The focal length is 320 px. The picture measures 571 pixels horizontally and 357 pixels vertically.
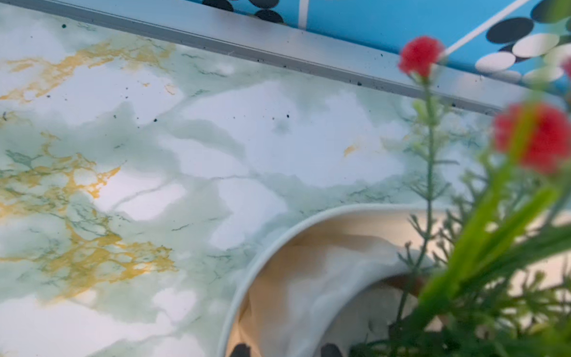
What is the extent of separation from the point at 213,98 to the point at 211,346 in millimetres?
122

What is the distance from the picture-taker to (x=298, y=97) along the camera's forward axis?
19.0 cm

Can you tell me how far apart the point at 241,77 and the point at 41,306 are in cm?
14.7

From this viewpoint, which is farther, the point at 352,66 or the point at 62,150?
the point at 352,66

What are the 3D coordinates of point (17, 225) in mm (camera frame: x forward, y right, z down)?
(151, -128, 21)

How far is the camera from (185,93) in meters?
0.176

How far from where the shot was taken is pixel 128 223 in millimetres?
162

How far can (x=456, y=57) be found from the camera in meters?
0.229

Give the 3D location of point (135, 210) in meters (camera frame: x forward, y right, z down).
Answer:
(0.163, -0.077, 0.015)

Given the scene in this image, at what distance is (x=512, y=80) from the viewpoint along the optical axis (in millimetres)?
247

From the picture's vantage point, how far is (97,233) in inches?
6.22

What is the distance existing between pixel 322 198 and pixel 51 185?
0.458 ft

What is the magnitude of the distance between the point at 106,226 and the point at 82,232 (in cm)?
1.1

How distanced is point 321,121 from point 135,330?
0.468 ft

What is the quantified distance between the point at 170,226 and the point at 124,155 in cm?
4.2

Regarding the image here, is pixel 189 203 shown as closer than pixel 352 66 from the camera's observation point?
Yes

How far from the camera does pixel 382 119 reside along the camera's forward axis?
0.656 ft

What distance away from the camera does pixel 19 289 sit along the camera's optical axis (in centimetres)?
14.8

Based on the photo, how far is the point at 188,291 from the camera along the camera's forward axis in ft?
0.537

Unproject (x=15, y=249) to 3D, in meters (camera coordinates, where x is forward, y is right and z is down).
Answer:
(0.149, -0.128, 0.031)

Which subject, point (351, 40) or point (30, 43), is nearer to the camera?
point (30, 43)
